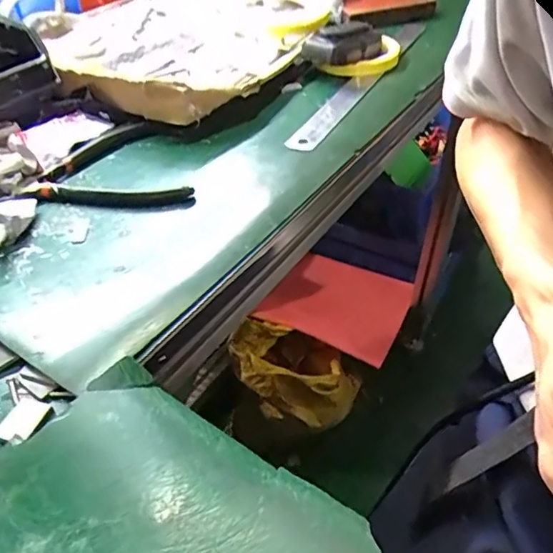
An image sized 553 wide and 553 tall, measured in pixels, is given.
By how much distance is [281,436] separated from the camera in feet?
3.463

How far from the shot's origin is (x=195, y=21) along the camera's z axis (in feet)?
1.932

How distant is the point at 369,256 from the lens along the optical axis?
3.788ft

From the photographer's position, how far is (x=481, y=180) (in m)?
0.368

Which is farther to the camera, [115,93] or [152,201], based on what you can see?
[115,93]

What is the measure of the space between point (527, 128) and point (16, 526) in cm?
37.6

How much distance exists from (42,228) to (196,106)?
0.160m

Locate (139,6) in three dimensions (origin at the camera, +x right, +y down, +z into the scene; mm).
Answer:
(-158, -312, 595)

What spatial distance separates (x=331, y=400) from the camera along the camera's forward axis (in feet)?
3.279

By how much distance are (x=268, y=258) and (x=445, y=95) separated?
185mm

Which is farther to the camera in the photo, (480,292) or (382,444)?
(480,292)

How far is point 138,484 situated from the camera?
21.9 centimetres

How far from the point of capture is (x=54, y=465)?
0.740 feet

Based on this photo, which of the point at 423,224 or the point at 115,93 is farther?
the point at 423,224

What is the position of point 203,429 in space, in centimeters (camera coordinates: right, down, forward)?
(-3.5, 7.4, 24.9)

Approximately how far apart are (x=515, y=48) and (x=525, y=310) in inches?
6.37

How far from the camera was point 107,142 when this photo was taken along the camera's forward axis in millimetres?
434

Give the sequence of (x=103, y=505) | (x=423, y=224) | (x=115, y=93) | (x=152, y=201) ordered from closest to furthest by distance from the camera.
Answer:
(x=103, y=505) → (x=152, y=201) → (x=115, y=93) → (x=423, y=224)

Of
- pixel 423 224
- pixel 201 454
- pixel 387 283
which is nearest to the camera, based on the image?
pixel 201 454

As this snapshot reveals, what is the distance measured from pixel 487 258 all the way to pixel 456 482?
3.201 feet

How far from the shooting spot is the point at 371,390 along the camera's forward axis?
1.127 meters

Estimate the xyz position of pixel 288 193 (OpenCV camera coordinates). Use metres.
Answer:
(0.009, -0.060, 0.372)

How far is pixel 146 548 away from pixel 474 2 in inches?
15.22
